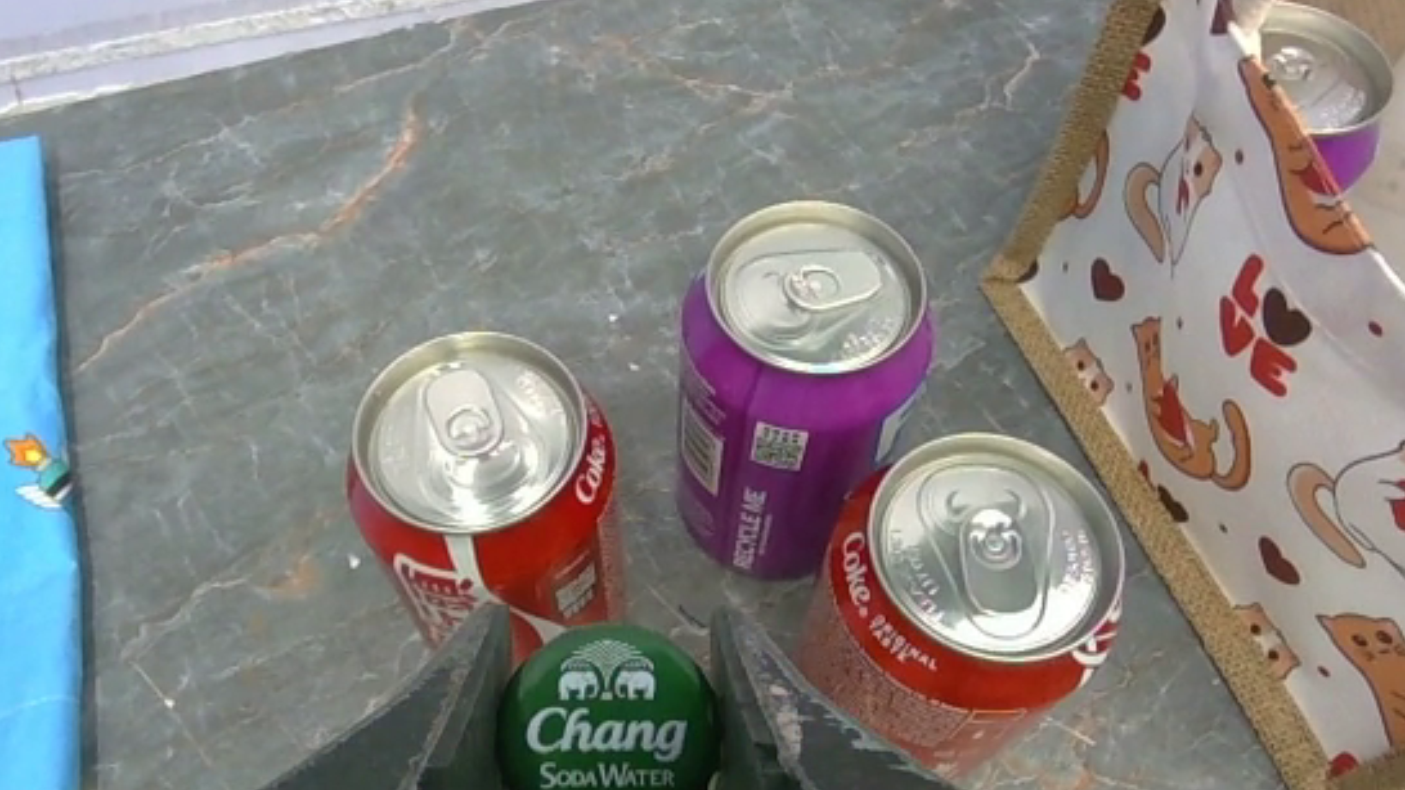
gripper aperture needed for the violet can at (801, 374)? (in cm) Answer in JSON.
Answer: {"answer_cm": 6.1}
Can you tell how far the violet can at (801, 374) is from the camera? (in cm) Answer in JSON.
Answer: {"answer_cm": 23.8}
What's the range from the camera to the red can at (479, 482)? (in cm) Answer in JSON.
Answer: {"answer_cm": 22.5}
